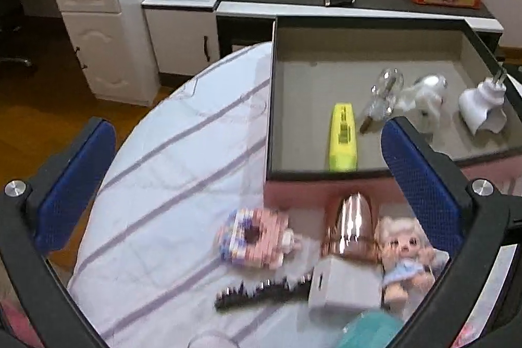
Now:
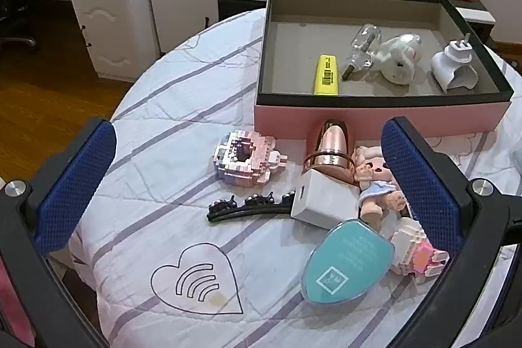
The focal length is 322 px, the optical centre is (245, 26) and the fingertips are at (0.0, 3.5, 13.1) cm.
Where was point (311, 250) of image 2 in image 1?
[331, 339]
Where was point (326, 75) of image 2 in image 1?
[343, 130]
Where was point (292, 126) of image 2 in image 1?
[307, 199]
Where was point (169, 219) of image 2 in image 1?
[173, 305]
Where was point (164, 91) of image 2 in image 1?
[160, 153]
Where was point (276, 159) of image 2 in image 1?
[290, 240]
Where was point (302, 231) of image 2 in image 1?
[320, 315]
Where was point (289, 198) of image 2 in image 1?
[305, 284]
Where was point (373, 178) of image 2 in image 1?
[399, 259]
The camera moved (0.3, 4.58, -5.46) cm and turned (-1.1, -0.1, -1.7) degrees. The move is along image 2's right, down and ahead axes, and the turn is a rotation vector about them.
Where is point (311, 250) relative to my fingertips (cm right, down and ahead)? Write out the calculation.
Match in image 1: (331, 339)
Lens distortion: too large to triangulate
Depth by eye ≈ 20.2 cm
Right of the camera ≈ 5.2 cm
Down from the camera ≈ 17.5 cm
From the fingertips = (right, down, depth) - fingertips = (5.2, 17.5, 20.2) - (0.0, 3.5, 13.1) = (5.2, 14.0, 7.1) cm
Between the fingers? no
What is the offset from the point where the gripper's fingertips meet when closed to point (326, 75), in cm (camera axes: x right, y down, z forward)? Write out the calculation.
Match in image 1: (343, 130)
Lens distortion: too large to triangulate
Depth by eye ≈ 35.7 cm
Right of the camera ≈ 9.3 cm
Down from the camera ≈ 5.6 cm
From the fingertips = (right, down, depth) - fingertips = (9.3, 5.6, 35.7) - (0.0, 3.5, 13.1) = (9.3, 2.1, 22.6) cm
Between the fingers? no
